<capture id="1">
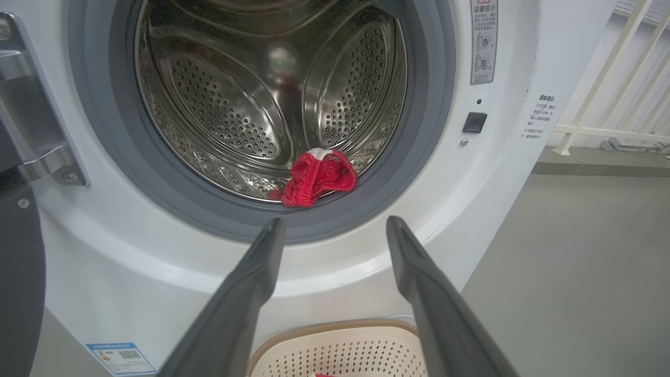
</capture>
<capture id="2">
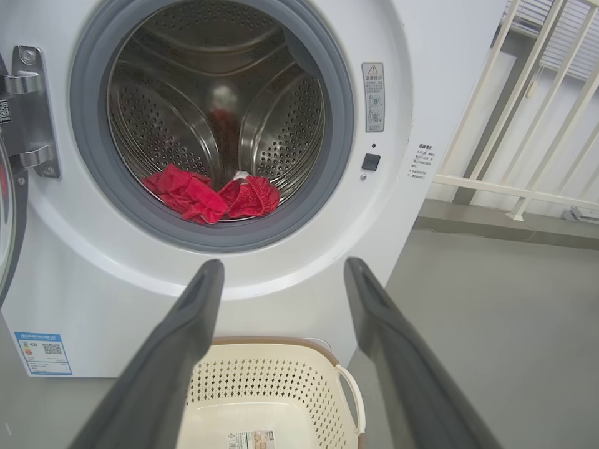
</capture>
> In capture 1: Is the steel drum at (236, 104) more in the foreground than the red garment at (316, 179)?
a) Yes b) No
b
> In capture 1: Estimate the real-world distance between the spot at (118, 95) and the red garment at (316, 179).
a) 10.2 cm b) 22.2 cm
b
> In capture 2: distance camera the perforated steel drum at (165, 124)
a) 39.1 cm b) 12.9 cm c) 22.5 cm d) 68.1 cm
d
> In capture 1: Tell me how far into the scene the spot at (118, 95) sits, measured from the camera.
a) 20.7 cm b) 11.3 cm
a
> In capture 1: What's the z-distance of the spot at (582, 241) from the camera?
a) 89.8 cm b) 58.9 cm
a
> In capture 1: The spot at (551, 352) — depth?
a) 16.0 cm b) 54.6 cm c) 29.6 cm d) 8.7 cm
b
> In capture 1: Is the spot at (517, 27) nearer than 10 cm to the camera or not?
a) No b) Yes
a
